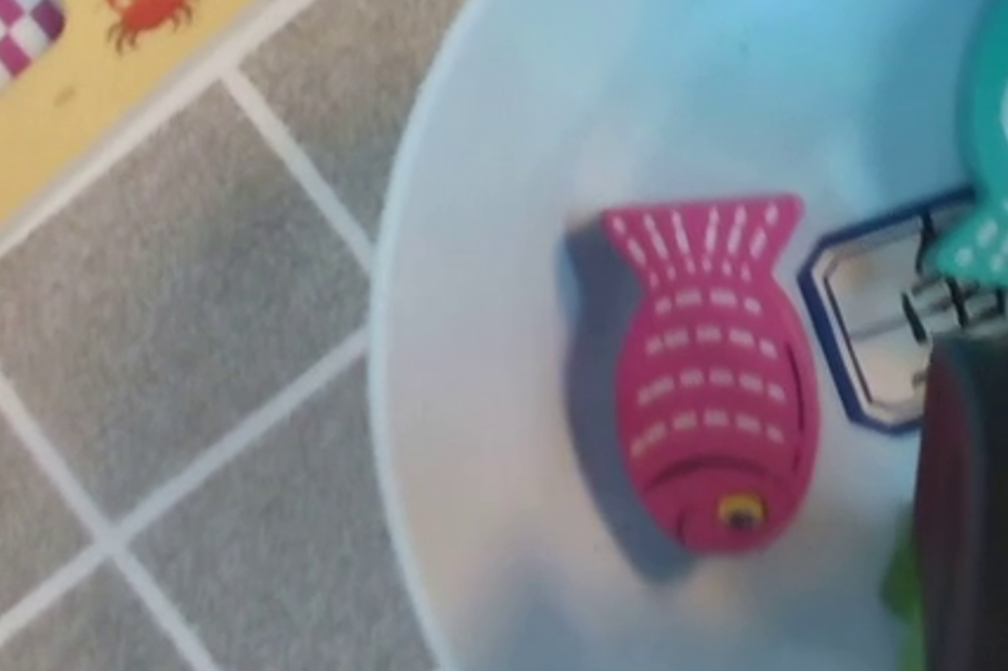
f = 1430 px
Judging from the image, the pink fish is about 0.04 meters long.
A gripper closing on the pink fish needs an opening of about 0.02 meters.
The Euclidean distance from the bowl at x=738, y=12 to the pink fish at x=717, y=417 measures 0.05 meters.
The depth of the pink fish is 0.16 meters.
Relative to the camera, the bowl at x=738, y=12 sits at a depth of 0.17 meters.
